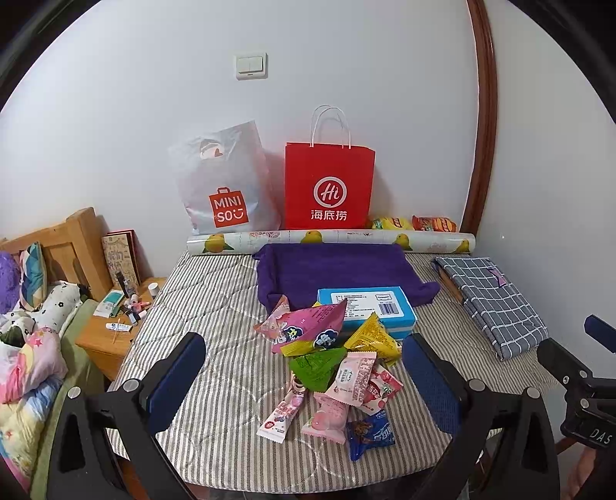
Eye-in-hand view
**So how far away from us is the spot at (420, 305) in this picture?
a) 459 millimetres b) 3201 millimetres c) 1676 millimetres d) 877 millimetres**
a

**So how far away from us is the spot at (226, 377) in this picture?
a) 157 millimetres b) 314 millimetres c) 626 millimetres**
b

**So how far away from us is the spot at (172, 195) in this picture?
a) 406 millimetres b) 154 millimetres c) 250 millimetres d) 660 millimetres**
d

**So how far away from us is the spot at (480, 339) in this picture?
a) 1374 millimetres b) 367 millimetres c) 710 millimetres d) 2657 millimetres**
b

